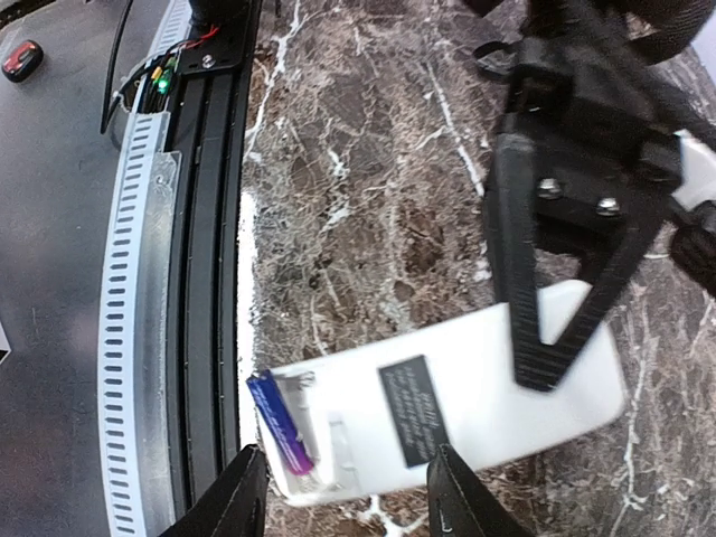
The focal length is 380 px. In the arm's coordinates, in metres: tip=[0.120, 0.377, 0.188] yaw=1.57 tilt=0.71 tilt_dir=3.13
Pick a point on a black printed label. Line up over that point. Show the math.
Black printed label: at (414, 405)
Going straight down, the gripper lands at: (347, 444)
Error right in the image ≈ 0.022 m
Error up in the image ≈ 0.014 m
Image right, in the arm's axes = (cos(yaw), sin(yaw)) = (cos(1.57), sin(1.57)) = (0.001, 1.000)
Image up, in the arm's axes = (-sin(yaw), cos(yaw)) = (-1.000, 0.001)
Move = error right · image right + error up · image up = 0.022 · (0.001, 1.000) + 0.014 · (-1.000, 0.001) = (-0.014, 0.022) m
New position = tip + move = (0.120, 0.377) + (-0.014, 0.022) = (0.106, 0.399) m
Distance to move = √((-0.014)² + 0.022²) = 0.026 m
Already lined up (within 0.02 m)? 0.026 ≥ 0.02, so no
